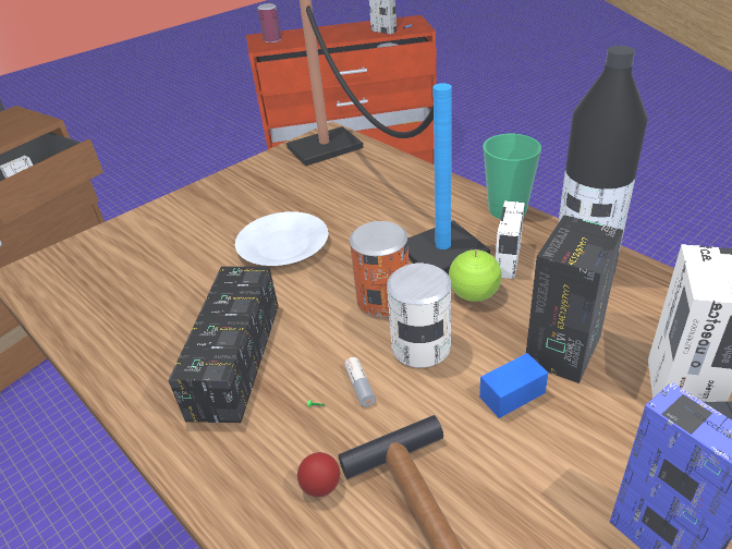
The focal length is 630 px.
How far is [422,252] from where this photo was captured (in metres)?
0.92

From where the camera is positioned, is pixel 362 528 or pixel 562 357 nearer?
pixel 362 528

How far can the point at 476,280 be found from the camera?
802 mm

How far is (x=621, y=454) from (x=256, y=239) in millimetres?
612

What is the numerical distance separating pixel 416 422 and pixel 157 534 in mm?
1220

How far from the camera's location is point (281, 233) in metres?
1.00

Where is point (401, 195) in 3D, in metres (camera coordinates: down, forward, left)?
(-0.136, 1.072, -0.061)

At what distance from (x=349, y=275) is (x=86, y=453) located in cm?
130.8

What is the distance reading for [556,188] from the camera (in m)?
2.74

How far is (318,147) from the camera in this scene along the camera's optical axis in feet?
3.94

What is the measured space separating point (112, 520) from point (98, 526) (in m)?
0.04

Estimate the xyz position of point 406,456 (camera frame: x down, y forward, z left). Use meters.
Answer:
(0.185, 0.635, -0.042)

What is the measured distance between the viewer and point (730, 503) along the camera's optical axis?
446 millimetres

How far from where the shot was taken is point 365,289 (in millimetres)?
810

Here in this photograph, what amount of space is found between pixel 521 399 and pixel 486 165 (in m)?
0.40

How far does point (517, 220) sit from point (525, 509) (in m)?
0.40

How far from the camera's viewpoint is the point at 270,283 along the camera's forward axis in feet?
2.73

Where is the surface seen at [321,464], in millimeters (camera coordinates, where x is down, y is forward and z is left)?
(186, 616, 43)

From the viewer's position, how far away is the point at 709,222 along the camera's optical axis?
8.053ft
